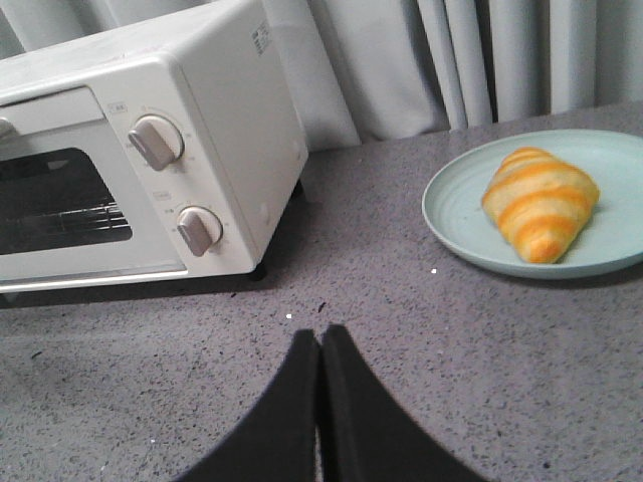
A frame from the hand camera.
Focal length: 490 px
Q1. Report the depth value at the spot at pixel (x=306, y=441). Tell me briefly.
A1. 0.070 m, roughly.

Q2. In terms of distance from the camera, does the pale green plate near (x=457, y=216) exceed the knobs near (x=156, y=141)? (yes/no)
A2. yes

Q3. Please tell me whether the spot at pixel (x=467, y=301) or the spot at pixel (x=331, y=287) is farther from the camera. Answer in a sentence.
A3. The spot at pixel (x=331, y=287) is more distant.

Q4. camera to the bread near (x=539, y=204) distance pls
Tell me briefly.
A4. About 0.361 m from the camera.

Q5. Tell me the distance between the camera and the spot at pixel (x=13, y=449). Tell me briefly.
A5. Approximately 0.353 m.

